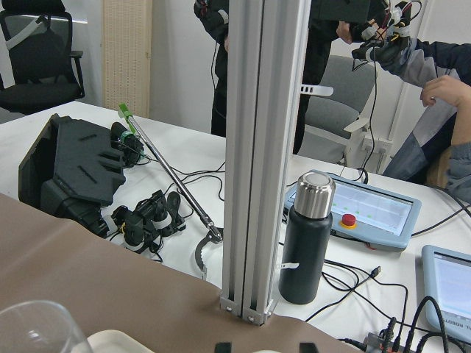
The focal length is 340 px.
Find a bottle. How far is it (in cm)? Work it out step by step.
Pixel: (310, 216)
Endpoints: (285, 234), (327, 240)
Size in the image = sqrt((327 - 285)^2 + (240 - 234)^2) = 42 px
Actual size: about 6.7 cm
Depth = focal length * actual size / size in the image = 340 * 6.7 / 42 = 54.2 cm
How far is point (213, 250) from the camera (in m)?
0.716
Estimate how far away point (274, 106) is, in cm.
30.2
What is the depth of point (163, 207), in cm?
67.6
